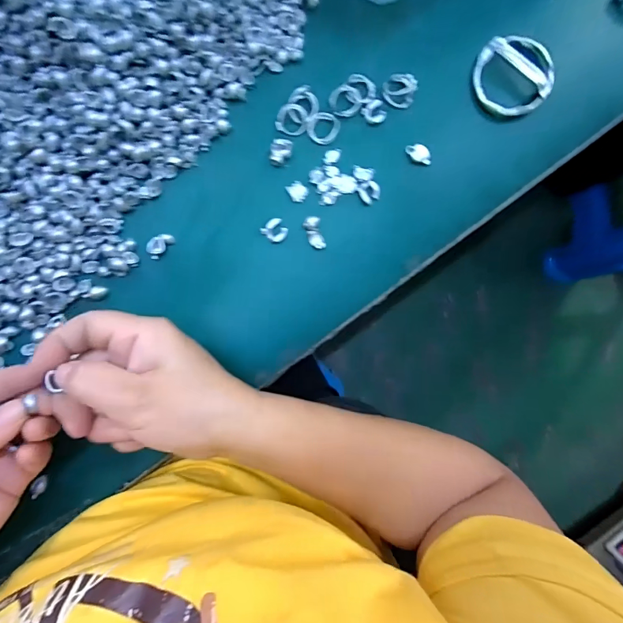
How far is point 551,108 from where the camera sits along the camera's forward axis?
0.988 ft

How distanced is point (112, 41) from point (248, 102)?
0.296 ft

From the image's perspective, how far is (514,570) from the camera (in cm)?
17.6

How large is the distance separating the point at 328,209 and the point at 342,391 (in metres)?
0.720

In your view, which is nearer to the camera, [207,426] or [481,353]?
[207,426]

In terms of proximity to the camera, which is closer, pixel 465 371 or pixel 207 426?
pixel 207 426

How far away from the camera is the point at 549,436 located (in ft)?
3.302

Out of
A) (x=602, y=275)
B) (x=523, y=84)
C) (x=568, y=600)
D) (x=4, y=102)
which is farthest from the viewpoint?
(x=602, y=275)

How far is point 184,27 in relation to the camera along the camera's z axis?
9.80 inches

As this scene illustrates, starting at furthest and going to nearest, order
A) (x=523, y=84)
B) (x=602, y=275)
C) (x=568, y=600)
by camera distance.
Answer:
(x=602, y=275) → (x=523, y=84) → (x=568, y=600)

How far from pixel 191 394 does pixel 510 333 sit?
1.018m

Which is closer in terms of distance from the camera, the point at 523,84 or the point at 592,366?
the point at 523,84

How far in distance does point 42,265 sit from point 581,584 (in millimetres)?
354

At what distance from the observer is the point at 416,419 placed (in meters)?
1.030

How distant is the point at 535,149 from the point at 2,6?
14.83 inches

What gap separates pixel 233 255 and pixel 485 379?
938mm

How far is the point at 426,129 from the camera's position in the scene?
0.947ft

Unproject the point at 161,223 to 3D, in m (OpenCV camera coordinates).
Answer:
(-0.108, -0.063, 0.270)

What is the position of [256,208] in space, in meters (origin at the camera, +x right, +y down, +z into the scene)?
(-0.040, -0.076, 0.278)

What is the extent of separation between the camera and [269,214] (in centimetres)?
27.8

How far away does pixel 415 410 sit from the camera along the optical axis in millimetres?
1039

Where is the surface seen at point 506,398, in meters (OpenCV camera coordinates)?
(0.523, 0.233, 1.007)

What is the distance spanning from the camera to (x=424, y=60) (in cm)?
29.1
